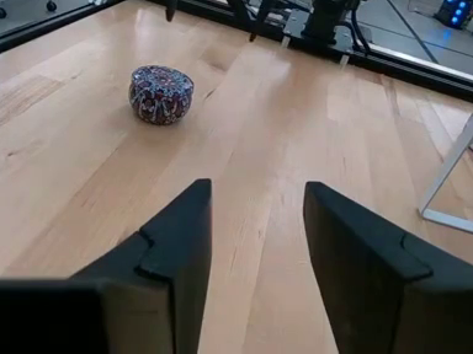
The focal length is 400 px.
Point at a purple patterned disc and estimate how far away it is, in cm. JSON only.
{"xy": [161, 87], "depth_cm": 37.2}
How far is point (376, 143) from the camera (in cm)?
47.1
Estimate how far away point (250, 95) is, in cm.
49.8
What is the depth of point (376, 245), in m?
0.070
